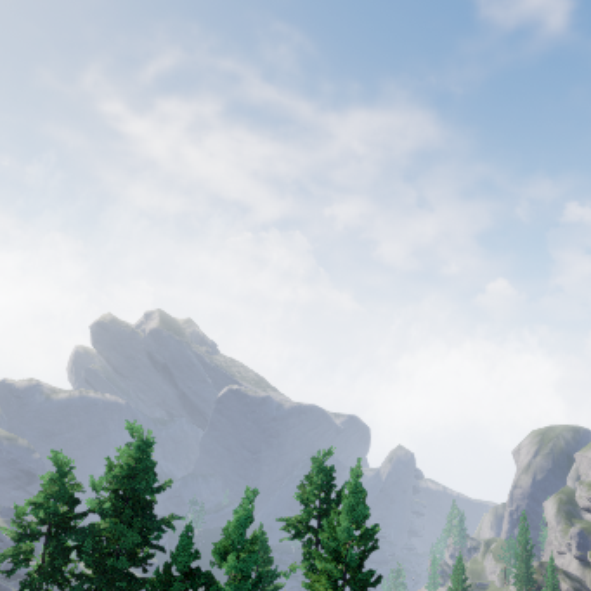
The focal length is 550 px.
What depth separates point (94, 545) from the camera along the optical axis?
2780cm

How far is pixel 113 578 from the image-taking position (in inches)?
1096

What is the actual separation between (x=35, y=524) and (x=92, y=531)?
3.70 metres

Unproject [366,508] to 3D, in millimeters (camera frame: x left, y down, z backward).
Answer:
(-3956, 11612, -29729)

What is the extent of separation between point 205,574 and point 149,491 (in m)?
5.24

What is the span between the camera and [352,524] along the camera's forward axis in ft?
101

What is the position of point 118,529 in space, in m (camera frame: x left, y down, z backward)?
(8.35, 11.40, -27.50)

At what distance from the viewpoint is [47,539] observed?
94.4 feet

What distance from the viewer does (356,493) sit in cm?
3052

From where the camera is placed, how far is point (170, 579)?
25.2m

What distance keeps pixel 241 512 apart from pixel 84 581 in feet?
27.9

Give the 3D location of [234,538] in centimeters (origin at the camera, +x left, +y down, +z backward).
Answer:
(256, 1088, -2496)

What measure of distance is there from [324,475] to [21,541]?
1674 cm

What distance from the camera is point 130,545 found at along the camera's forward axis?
27848mm

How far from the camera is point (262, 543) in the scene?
4690cm

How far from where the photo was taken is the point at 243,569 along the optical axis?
2431 cm
